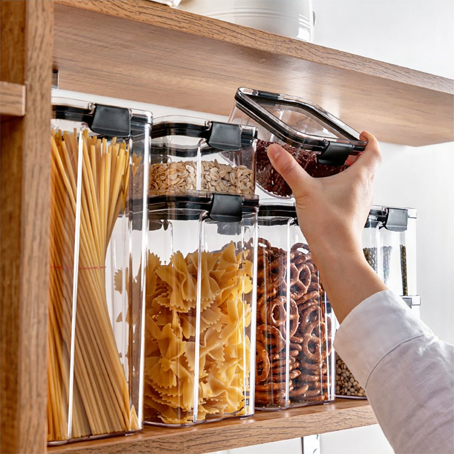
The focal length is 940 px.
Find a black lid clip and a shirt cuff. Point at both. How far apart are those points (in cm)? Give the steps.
Black lid clip: at (111, 121), depth ≈ 82.0 cm
Shirt cuff: at (376, 332), depth ≈ 82.7 cm
Offset across the image ≈ 29.6 cm
Depth offset = 82.7 - 82.0 = 0.7 cm
Straight-line distance = √(offset across the image² + depth offset²) = √(29.6² + 0.7²) = 29.6 cm
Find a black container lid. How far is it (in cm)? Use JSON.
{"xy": [298, 138], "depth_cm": 89.8}
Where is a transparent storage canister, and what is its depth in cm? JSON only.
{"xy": [96, 270], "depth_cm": 81.4}
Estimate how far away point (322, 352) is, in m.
0.983
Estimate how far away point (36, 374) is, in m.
0.726
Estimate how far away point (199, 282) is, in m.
0.867
